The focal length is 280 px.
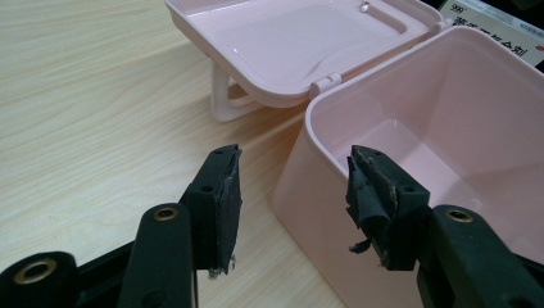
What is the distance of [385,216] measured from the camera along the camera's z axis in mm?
78

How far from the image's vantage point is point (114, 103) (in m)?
0.28

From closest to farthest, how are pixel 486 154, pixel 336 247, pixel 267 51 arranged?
pixel 336 247
pixel 267 51
pixel 486 154

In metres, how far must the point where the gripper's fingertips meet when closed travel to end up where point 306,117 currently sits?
0.05

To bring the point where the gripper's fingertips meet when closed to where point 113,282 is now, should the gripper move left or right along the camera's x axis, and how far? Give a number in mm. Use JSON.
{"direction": "left", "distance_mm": 48}

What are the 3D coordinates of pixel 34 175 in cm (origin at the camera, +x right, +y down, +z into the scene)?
(-20.1, 1.8, 23.4)

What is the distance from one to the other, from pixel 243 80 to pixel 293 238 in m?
0.14

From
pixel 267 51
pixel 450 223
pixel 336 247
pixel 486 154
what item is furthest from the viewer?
pixel 486 154

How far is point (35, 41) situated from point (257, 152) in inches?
10.85

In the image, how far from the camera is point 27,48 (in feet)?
0.98

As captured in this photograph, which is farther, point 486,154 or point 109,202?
point 486,154

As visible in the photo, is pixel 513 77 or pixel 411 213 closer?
pixel 411 213

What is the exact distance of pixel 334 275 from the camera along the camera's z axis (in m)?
0.21

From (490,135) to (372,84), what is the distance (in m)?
0.16

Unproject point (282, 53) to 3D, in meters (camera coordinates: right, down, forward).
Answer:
(0.009, -0.084, 0.232)

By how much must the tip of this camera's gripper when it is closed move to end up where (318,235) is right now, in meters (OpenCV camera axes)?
(0.024, 0.057, 0.090)

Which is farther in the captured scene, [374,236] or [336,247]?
[336,247]

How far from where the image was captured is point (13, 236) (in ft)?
0.68

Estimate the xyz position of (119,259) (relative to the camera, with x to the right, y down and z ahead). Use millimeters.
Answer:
(-38, 26, 69)

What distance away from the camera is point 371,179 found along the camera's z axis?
0.09m

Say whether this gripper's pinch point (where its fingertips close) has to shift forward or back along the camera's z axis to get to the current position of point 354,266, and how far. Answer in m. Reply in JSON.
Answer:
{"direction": "forward", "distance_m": 0.069}

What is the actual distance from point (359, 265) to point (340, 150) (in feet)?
0.49

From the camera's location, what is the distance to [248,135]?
0.970ft

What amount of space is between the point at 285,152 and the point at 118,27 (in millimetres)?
259

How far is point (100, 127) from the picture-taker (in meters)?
0.27

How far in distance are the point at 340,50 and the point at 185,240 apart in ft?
0.72

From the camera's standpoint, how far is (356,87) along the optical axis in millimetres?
189
